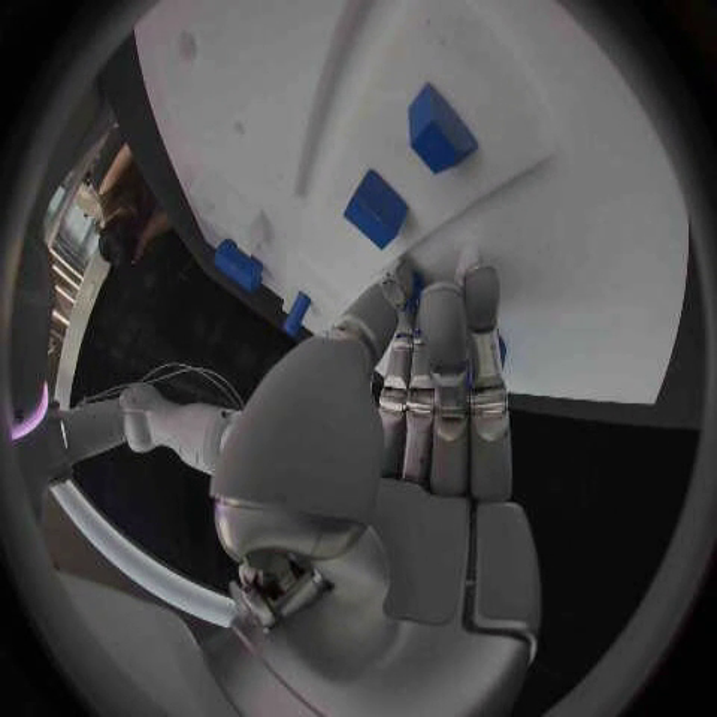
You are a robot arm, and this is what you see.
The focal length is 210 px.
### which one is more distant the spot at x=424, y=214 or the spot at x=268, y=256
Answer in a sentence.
I think the spot at x=268, y=256.

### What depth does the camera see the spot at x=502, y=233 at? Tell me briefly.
Depth: 6.7 cm.

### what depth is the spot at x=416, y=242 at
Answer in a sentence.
I'd estimate 9.0 cm.

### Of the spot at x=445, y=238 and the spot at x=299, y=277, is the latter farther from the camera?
Yes

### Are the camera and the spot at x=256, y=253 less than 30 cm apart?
Yes

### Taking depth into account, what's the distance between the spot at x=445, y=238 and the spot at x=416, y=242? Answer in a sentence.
The distance is about 1.5 cm.

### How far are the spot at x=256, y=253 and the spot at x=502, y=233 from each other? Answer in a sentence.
I'd say 23.9 cm.

